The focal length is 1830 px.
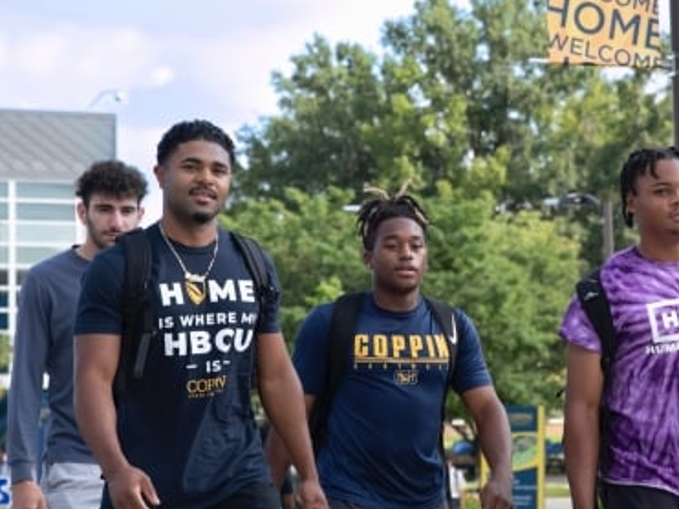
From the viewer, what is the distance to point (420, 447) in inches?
261

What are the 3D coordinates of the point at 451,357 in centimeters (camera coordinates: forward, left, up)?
(679, -41, -38)

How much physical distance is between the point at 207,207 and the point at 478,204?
33.6 metres

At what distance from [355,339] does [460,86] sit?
56.9m

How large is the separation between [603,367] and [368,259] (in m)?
1.70

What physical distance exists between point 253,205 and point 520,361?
296 inches

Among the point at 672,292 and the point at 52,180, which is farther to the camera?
the point at 52,180

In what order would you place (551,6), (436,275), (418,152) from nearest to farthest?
1. (551,6)
2. (436,275)
3. (418,152)

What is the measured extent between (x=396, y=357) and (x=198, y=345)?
1.33 metres

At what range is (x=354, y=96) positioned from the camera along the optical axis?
62.0m

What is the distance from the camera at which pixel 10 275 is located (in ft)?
223

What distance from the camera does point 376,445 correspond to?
6.62 m

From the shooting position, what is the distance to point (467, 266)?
126 ft

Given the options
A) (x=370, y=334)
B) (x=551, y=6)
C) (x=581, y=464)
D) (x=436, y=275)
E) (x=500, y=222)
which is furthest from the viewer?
(x=500, y=222)

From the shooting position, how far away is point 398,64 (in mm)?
61839

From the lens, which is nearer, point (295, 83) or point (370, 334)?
point (370, 334)

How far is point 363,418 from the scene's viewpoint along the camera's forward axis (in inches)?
262

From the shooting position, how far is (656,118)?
59.0 m

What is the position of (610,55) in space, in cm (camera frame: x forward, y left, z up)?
(1040, -154, 113)

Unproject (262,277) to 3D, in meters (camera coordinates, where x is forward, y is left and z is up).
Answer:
(5.77, 0.24, -0.07)

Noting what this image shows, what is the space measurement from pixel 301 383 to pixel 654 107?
53924 mm

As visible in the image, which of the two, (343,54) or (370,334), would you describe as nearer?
(370,334)

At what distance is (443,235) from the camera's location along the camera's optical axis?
3860 cm
